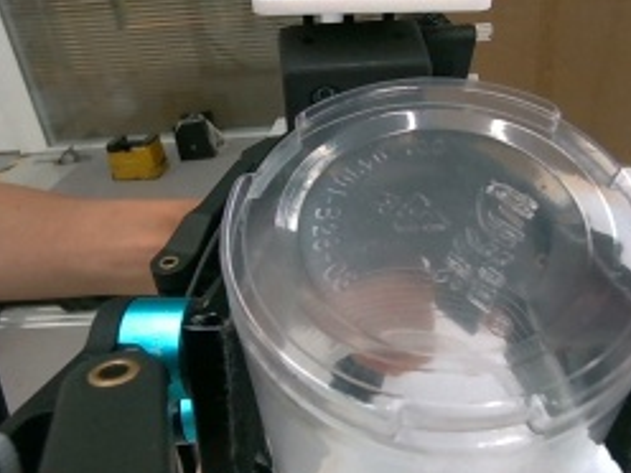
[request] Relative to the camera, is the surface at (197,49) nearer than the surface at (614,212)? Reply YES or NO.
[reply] NO
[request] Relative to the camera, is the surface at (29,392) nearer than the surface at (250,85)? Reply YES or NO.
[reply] YES
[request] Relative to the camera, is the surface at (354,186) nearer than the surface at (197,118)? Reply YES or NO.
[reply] YES
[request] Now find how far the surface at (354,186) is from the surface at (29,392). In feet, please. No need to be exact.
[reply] 5 feet
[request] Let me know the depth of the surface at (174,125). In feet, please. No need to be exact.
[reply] 8 feet
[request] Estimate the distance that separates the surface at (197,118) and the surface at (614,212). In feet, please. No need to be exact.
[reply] 8 feet
